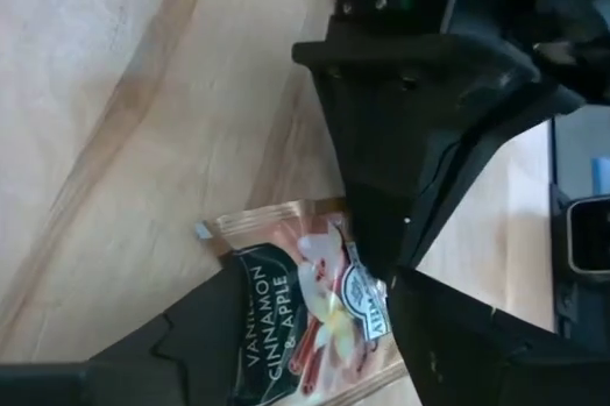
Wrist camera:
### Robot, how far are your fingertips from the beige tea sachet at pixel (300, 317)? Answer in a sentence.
Right now, the beige tea sachet at pixel (300, 317) is 1.5 cm from the gripper tips.

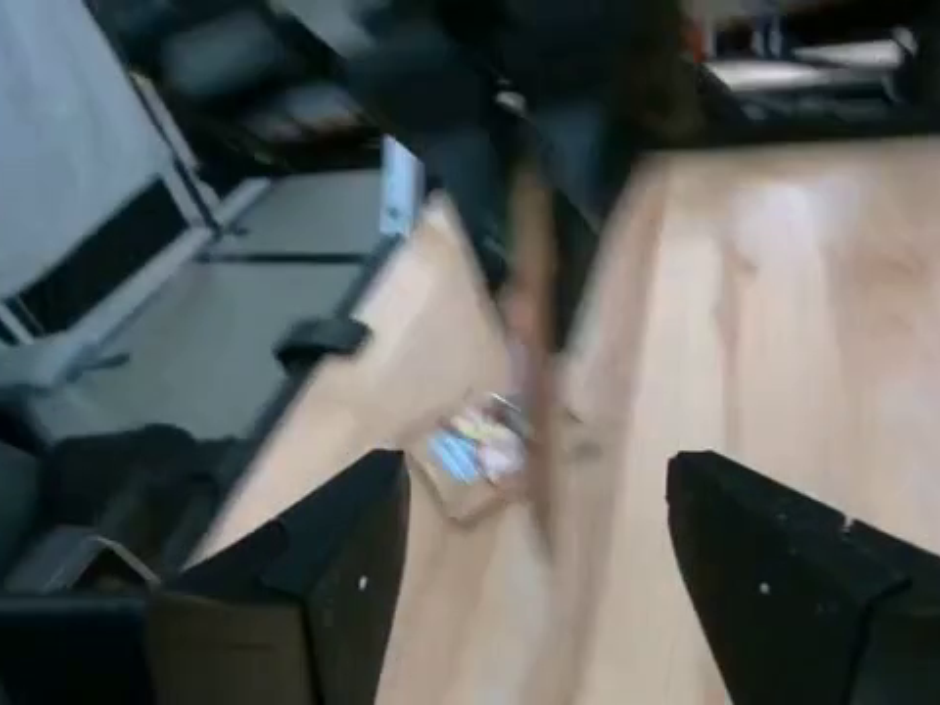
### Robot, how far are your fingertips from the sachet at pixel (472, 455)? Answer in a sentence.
Right now, the sachet at pixel (472, 455) is 19.2 cm from the gripper tips.

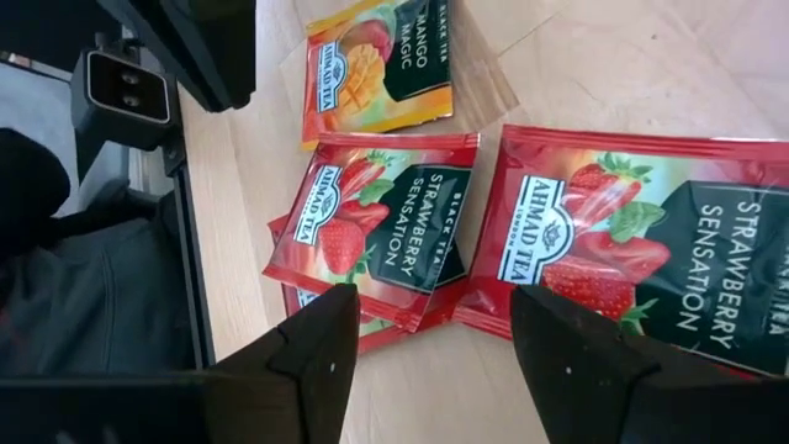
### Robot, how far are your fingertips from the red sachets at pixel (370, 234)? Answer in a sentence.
Right now, the red sachets at pixel (370, 234) is 4.0 cm from the gripper tips.

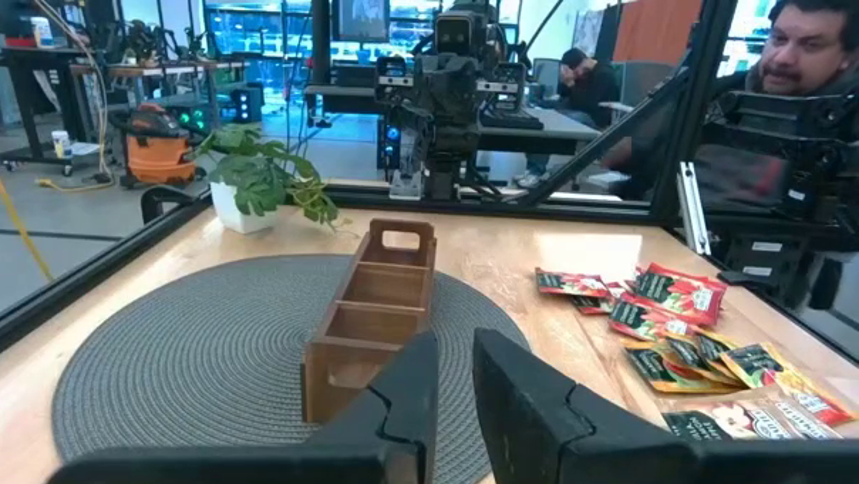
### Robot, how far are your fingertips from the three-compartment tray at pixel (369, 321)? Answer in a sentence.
Right now, the three-compartment tray at pixel (369, 321) is 25.3 cm from the gripper tips.

